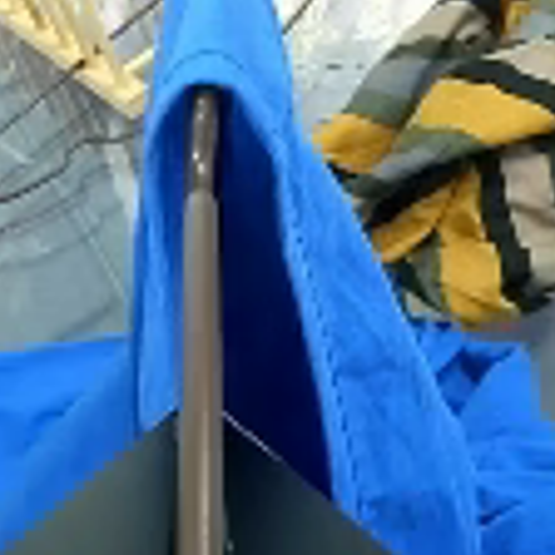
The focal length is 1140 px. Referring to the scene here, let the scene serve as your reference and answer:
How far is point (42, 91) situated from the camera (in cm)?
82.1

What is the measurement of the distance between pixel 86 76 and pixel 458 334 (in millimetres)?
414

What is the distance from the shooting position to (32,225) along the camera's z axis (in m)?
0.71

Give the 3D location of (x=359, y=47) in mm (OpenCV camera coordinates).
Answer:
(53, -151, 756)

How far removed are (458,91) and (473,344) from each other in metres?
0.17

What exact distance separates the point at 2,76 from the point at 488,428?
0.53m

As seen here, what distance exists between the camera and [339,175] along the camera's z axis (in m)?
0.65

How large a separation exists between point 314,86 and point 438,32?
0.316ft

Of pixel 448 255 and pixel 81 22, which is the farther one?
pixel 81 22

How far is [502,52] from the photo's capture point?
2.007ft

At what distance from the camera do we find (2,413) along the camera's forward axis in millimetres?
579

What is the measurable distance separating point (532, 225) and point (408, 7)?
25.1cm

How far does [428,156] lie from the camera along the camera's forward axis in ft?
1.93

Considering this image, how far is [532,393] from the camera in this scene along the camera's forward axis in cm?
47.0

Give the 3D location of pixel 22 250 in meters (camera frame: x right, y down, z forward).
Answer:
(-0.159, -0.017, 0.699)

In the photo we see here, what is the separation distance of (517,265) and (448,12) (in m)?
0.19

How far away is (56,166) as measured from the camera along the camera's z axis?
75.4 centimetres

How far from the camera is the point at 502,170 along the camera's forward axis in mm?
594

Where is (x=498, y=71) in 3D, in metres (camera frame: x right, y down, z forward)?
(0.113, -0.106, 0.603)
